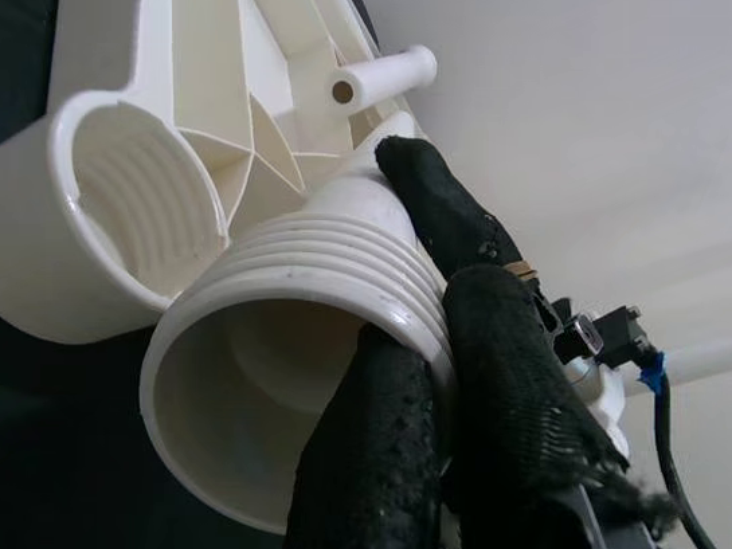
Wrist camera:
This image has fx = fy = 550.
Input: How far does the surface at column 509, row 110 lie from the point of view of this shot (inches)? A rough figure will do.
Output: 27 inches.
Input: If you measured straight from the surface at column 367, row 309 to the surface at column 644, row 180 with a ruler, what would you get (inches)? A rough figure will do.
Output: 27 inches.
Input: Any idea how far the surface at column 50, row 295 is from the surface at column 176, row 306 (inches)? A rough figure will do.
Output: 3 inches.
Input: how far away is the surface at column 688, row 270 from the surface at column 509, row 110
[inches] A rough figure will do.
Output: 12 inches.
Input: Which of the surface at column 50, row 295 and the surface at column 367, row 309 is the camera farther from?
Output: The surface at column 50, row 295.
